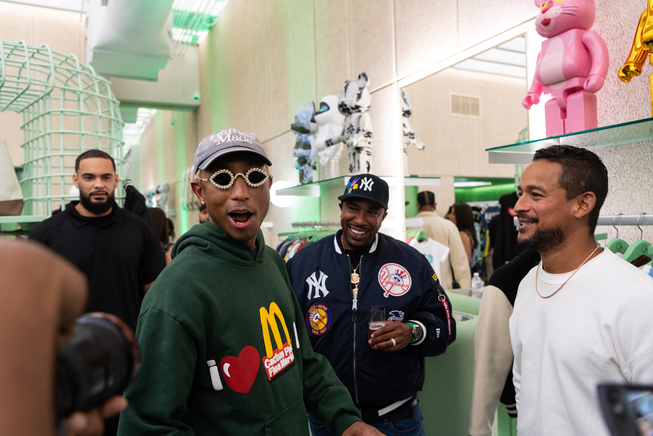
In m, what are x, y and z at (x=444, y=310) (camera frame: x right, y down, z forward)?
(0.52, 0.41, 1.87)

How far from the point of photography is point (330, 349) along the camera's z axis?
70.3 inches

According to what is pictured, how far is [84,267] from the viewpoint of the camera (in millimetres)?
2365

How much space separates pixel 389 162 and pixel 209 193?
7.09 ft

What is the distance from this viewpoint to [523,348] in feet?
4.13

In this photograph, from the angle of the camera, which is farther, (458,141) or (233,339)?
(458,141)

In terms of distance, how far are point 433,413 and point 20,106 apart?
4097 mm

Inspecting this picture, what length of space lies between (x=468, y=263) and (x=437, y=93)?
1.10 m

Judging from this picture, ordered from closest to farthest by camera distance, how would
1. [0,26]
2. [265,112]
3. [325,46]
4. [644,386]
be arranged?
[644,386], [325,46], [265,112], [0,26]

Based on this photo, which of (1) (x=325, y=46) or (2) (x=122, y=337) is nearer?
(2) (x=122, y=337)

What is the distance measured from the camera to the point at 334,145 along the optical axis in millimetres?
3293

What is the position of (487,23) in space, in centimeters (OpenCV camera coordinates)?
(88, -105, 230)

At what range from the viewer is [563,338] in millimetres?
1111

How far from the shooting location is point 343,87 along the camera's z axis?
3.16m

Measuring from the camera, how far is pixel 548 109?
1.68 meters

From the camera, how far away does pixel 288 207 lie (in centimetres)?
477

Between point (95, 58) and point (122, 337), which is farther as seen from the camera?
point (95, 58)

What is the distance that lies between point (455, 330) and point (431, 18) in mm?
1921

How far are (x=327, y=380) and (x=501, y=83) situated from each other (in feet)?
6.03

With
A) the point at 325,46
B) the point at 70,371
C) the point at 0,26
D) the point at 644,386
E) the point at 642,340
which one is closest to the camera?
the point at 70,371

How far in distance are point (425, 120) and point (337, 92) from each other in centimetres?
115

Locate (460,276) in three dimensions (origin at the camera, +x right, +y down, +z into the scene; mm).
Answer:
(838, 365, 2639)

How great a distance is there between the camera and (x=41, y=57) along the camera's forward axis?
19.6 feet
